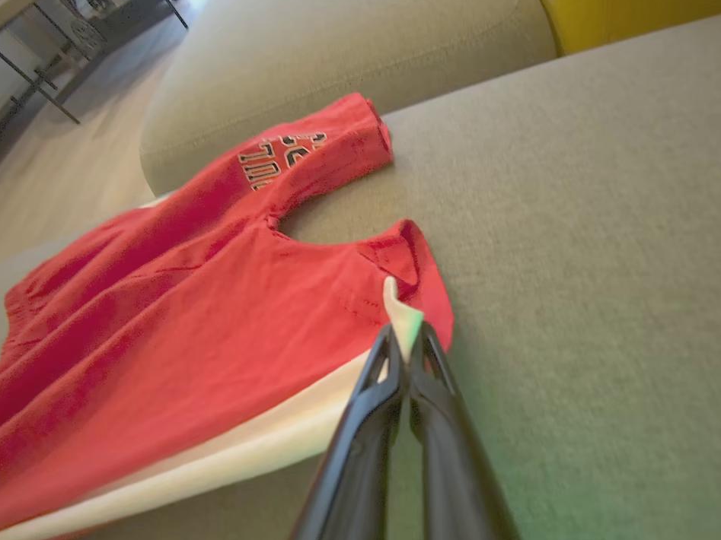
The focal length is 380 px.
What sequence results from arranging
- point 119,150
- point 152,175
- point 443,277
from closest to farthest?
point 443,277 → point 152,175 → point 119,150

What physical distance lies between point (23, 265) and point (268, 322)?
358 millimetres

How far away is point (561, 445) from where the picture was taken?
125 millimetres

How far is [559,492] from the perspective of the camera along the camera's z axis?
0.386ft

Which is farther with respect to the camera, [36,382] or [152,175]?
[152,175]

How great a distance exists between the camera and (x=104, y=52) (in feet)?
6.831

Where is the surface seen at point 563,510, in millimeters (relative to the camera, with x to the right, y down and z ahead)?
(69, 82, 114)

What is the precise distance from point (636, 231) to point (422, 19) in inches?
14.68

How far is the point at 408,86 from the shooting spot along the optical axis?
43.1 centimetres

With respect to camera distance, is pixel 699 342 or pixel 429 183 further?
pixel 429 183

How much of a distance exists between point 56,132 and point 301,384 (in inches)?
93.92

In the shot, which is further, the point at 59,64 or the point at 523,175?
the point at 59,64

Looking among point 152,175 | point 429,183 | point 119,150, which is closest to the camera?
point 429,183

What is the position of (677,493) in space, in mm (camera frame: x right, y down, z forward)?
(103, 73, 104)

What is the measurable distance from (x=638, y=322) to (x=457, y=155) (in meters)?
0.140

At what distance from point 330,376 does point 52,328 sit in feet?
0.630

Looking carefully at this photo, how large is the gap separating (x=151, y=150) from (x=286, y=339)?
481mm

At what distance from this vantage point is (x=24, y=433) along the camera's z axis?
0.191m

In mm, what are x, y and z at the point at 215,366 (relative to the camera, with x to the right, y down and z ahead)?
(-70, 47, 186)

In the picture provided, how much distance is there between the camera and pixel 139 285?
0.226 metres

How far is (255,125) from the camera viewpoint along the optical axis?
0.483 metres

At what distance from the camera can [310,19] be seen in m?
0.499

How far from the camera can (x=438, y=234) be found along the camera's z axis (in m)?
0.200
